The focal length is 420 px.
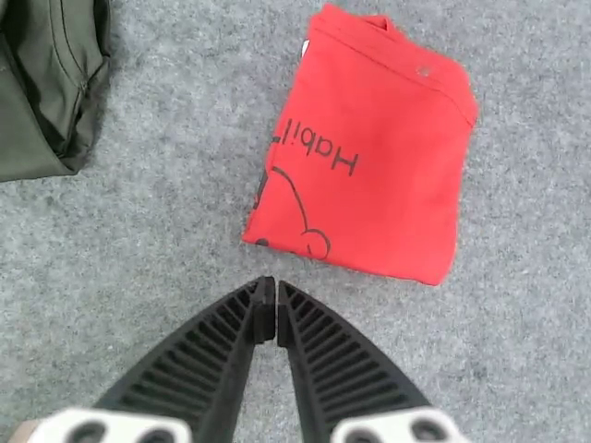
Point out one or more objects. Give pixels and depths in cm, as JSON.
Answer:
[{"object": "red shirt", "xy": [369, 157], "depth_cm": 29.6}]

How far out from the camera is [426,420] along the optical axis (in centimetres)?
7.5

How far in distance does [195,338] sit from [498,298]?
315 millimetres

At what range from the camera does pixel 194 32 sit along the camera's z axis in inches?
11.18

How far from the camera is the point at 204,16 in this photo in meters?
0.286

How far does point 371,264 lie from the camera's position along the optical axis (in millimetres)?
299

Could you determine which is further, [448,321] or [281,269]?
[448,321]

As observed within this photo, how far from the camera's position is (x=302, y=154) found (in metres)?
0.283

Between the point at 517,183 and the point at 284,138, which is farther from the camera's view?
the point at 517,183

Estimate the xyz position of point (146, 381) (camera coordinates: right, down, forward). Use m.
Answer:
(-0.032, 0.033, 0.086)

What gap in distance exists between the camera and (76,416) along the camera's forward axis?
7.1 centimetres

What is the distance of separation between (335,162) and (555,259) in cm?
22.6

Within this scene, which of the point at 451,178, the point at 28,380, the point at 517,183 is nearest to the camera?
the point at 28,380

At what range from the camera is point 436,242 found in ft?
1.006

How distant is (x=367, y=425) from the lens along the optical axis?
0.239 ft

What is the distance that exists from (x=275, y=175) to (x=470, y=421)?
260 mm

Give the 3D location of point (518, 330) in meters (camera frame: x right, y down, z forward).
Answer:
(0.183, 0.093, 0.358)

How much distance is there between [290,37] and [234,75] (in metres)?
0.051
